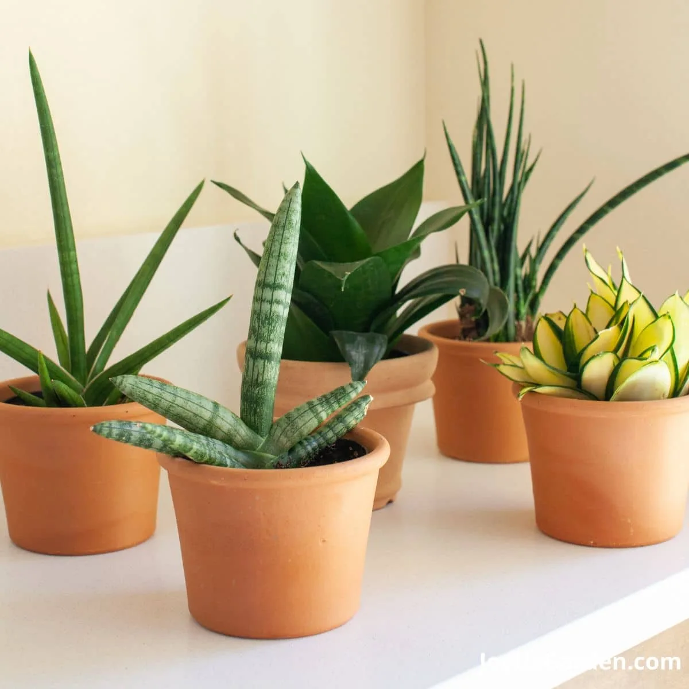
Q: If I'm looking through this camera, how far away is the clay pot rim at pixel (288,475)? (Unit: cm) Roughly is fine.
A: 74 cm or so.
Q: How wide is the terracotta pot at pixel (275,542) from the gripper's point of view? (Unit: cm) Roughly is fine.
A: Something like 10 cm.
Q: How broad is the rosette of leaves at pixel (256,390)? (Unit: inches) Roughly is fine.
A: About 6 in.
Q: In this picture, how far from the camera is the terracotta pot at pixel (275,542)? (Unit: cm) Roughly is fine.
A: I'd say 75 cm.
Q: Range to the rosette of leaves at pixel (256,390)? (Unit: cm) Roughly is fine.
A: I'd estimate 78 cm.
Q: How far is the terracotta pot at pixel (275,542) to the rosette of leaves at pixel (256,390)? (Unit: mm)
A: It comes to 83 mm.
